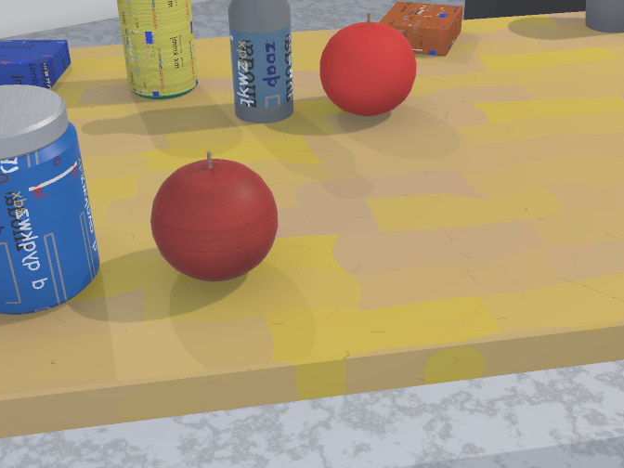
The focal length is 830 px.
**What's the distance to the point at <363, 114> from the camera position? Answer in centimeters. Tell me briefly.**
The point at <363, 114> sits about 71.9 cm away.

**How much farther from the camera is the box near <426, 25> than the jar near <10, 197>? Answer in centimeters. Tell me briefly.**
My estimate is 41.0 cm.

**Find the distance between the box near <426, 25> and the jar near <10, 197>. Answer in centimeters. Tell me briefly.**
~53.4 cm

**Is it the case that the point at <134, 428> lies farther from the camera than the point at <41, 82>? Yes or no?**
yes

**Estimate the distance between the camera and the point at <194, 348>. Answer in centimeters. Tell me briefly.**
It's roughly 46.4 cm from the lens.

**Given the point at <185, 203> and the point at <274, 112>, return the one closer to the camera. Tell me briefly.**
The point at <185, 203> is the nearer one.

